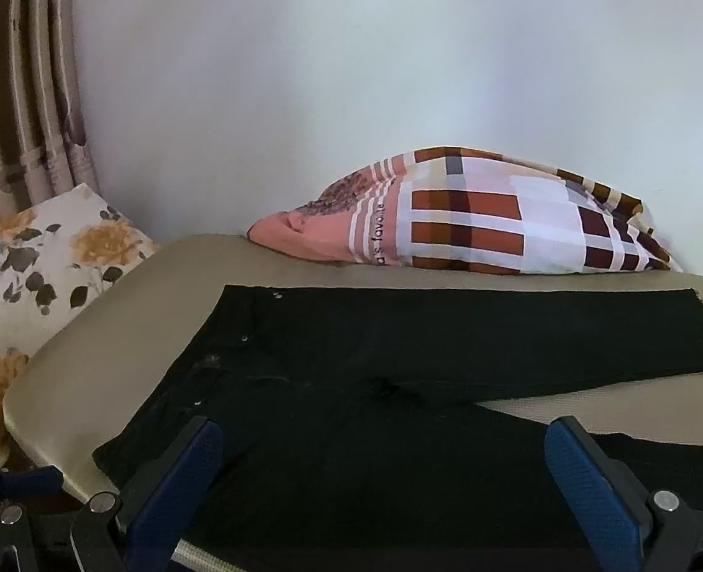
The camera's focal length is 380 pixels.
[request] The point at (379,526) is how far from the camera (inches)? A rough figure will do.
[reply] 10 inches from the camera.
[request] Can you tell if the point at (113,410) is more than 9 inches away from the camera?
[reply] yes
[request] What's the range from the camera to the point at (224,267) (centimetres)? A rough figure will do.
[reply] 71 centimetres from the camera.
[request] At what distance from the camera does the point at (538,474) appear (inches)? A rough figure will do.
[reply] It's about 11 inches away.
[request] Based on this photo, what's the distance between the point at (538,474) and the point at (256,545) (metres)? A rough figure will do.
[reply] My estimate is 0.25 metres.
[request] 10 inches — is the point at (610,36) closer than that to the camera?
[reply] no
